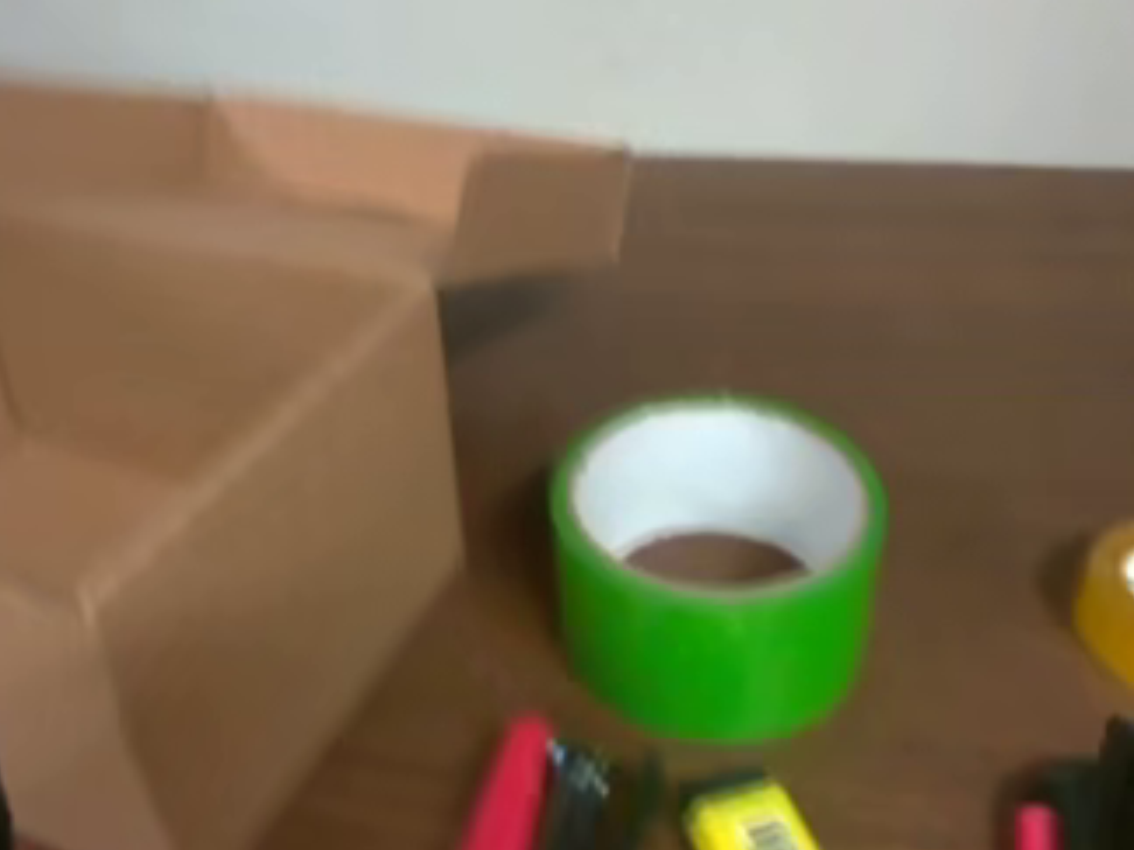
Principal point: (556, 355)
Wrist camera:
Determine the 3D coordinates of the green-edged tape roll in the camera frame, defined as x forward, y left, z up, and express them in inches.
Answer: [11.0, -1.6, -3.0]
